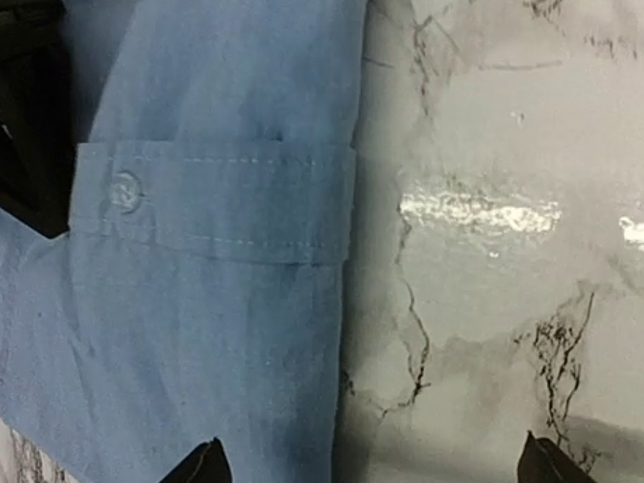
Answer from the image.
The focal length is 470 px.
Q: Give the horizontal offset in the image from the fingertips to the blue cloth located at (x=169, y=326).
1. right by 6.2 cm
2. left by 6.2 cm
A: 2
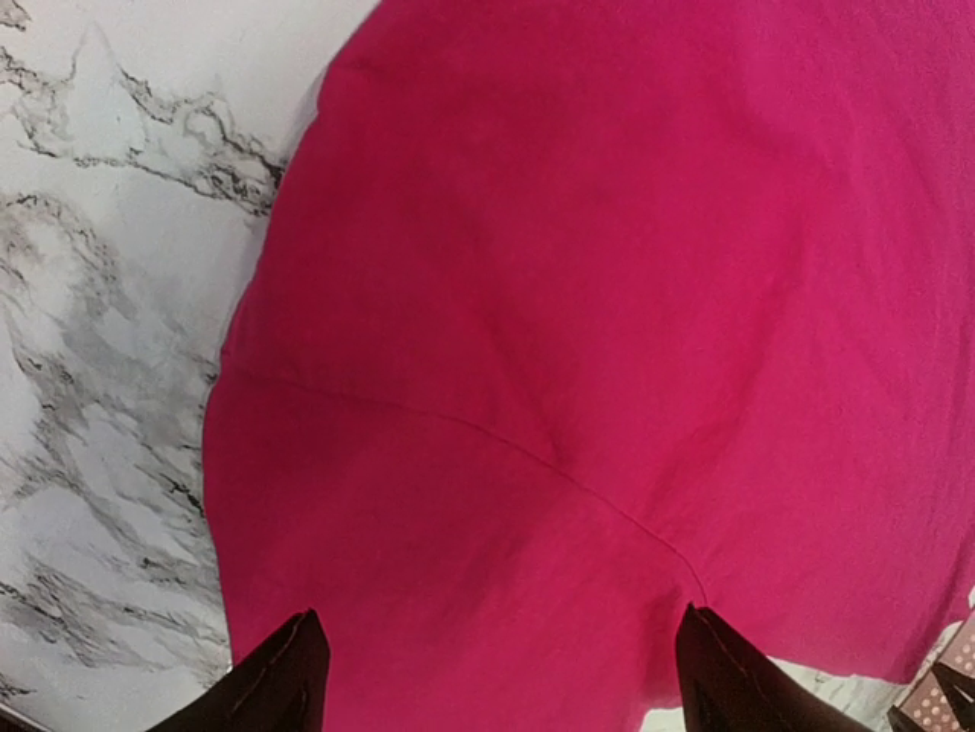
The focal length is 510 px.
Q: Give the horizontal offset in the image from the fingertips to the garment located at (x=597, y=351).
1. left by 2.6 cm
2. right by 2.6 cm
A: 2
